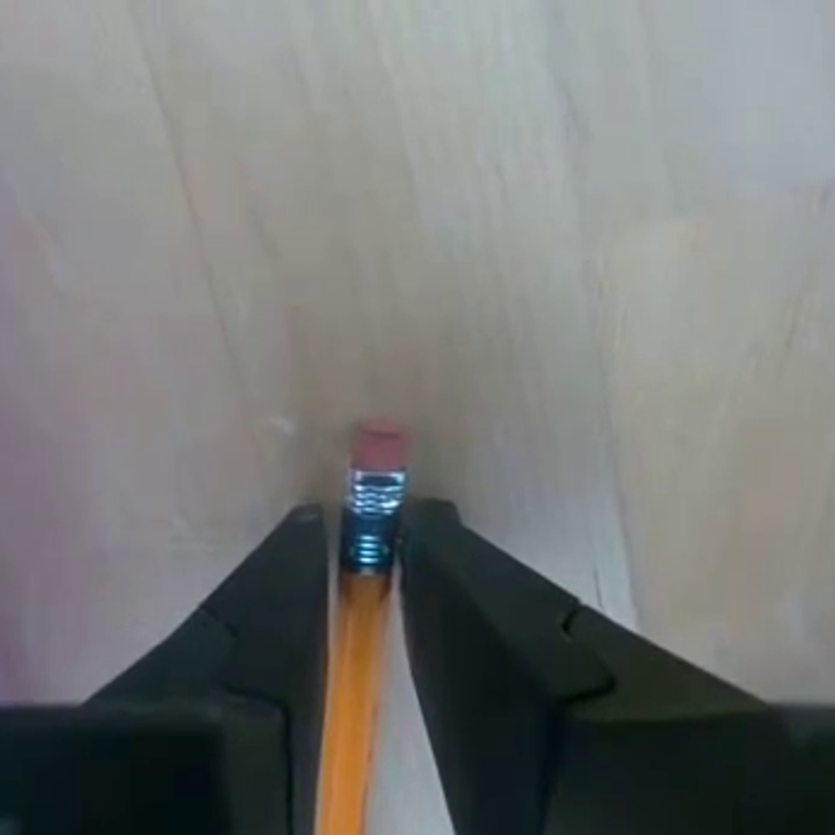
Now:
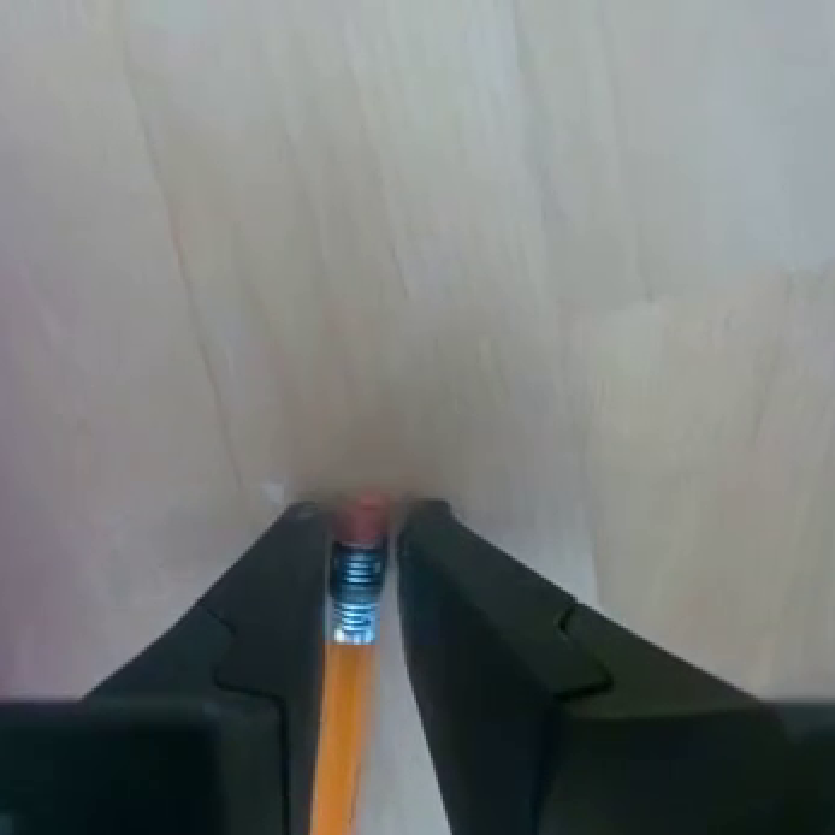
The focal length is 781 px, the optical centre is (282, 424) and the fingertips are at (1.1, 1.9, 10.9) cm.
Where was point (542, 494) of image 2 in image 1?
[563, 425]
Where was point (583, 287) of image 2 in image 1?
[608, 202]
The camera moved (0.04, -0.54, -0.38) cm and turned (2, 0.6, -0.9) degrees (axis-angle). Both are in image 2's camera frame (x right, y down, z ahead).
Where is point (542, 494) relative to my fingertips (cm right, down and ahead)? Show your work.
Same point in image 1: (563, 425)
Lens distortion: small
Without the rotation = (563, 425) rotated by (-2, -0.6, 0.9) degrees = (554, 457)
Disparity in y = 457 - 494 = -37 px
Pixels from centre = 457 - 424 = 33 px
Depth = (focal length * move down - pixels from centre * move ahead) / disparity = (781 * (-0.54) - 33 * (-0.38)) / (-37) = (-421.74 - (-12.54)) / (-37) = -409.2 / (-37) = 11.1 cm
Right of the camera = (x - centre x) * depth / focal length = (542 - 282) * 11.1 / 781 = 3.7 cm
Down from the camera = (y - centre y) * depth / focal length = (494 - 424) * 11.1 / 781 = 1.0 cm
Offset = (right, down, depth) - fingertips = (3.7, 1.0, 11.1) - (1.1, 1.9, 10.9) = (2.6, -0.9, 0.2) cm
Between the fingers? maybe
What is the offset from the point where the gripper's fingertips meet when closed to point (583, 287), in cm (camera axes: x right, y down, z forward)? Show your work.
Same point in image 1: (608, 202)
Lens distortion: small
Without the rotation = (608, 202) rotated by (-2, -0.6, 0.9) degrees = (599, 237)
Disparity in y = 237 - 287 = -50 px
Pixels from centre = 237 - 424 = -187 px
Depth = (focal length * move down - pixels from centre * move ahead) / disparity = (781 * (-0.54) - (-187) * (-0.38)) / (-50) = (-421.74 - 71.06) / (-50) = -492.8 / (-50) = 9.9 cm
Right of the camera = (x - centre x) * depth / focal length = (583 - 282) * 9.9 / 781 = 3.8 cm
Down from the camera = (y - centre y) * depth / focal length = (287 - 424) * 9.9 / 781 = -1.7 cm
Offset = (right, down, depth) - fingertips = (3.8, -1.7, 9.9) - (1.1, 1.9, 10.9) = (2.7, -3.6, -1.0) cm
Between the fingers? no
